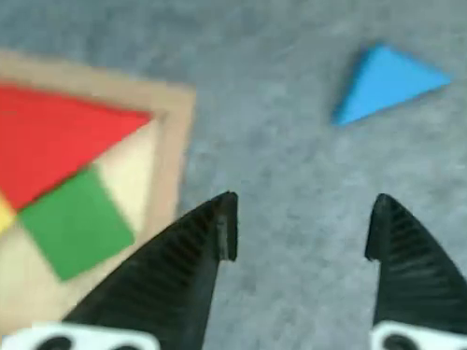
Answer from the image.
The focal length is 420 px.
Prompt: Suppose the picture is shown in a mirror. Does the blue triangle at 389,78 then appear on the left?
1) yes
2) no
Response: 1) yes

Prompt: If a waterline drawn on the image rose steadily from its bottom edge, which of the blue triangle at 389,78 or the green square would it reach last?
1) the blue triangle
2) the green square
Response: 1) the blue triangle

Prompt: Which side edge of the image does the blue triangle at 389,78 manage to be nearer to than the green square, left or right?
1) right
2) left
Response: 1) right

